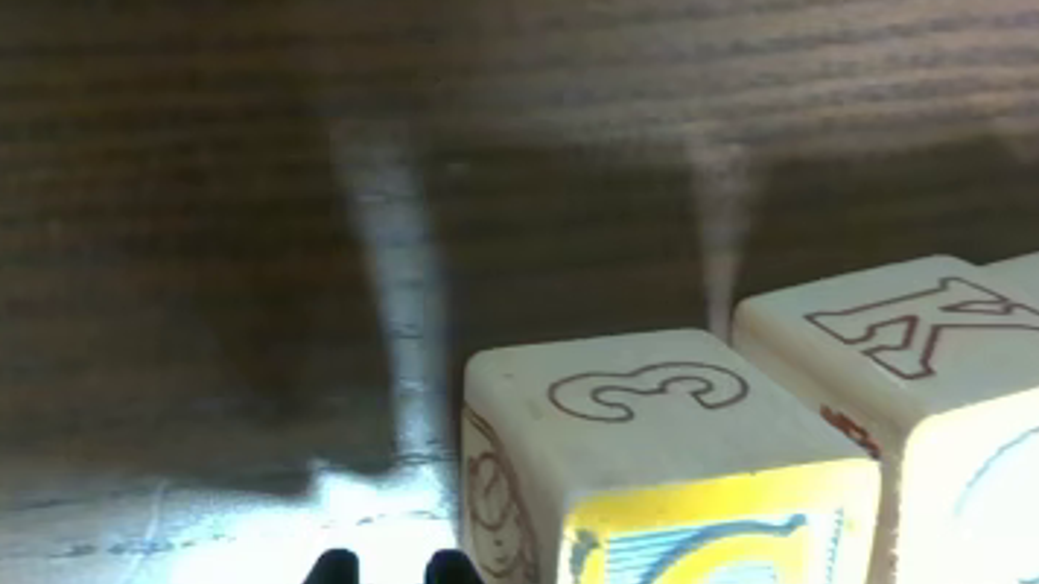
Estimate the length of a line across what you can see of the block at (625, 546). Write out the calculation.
Actual span ≈ 4.0 cm
Opposite edges: (465, 546), (868, 546)
Span in the image = 868 − 465 = 403 px
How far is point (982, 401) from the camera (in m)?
0.084
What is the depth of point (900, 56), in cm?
10.4
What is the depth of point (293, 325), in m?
0.101
